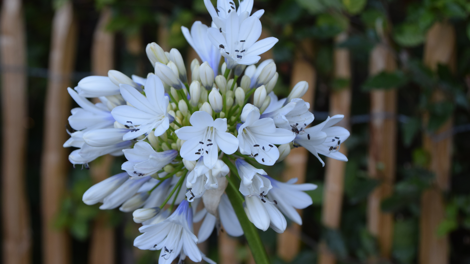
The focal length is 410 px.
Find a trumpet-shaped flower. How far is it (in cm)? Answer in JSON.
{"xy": [144, 109], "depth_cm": 29.1}
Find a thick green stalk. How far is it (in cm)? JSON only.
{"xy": [244, 218], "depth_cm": 29.6}
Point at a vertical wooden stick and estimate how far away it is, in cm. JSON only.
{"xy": [298, 155], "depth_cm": 50.5}
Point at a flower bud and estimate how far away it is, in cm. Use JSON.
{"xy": [178, 64], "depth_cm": 31.2}
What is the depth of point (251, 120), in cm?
26.4
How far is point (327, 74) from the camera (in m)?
0.50
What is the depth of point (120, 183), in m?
0.31
